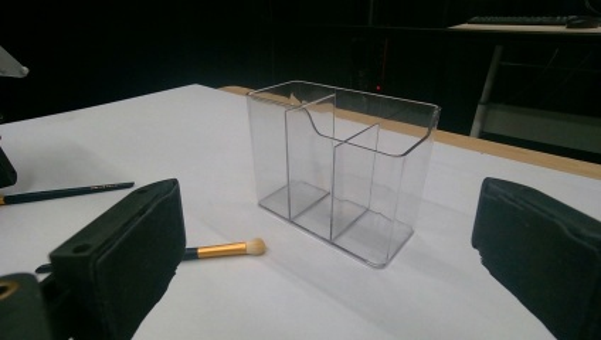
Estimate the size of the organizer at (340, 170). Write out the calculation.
Actual size ≈ 13.2 cm
Edge pixels: (253, 157), (423, 189)
Size in pixels = √((423 − 253)² + (189 − 157)²) = 173 px
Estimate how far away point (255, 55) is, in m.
1.56
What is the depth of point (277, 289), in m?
0.20
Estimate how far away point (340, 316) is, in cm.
18.2
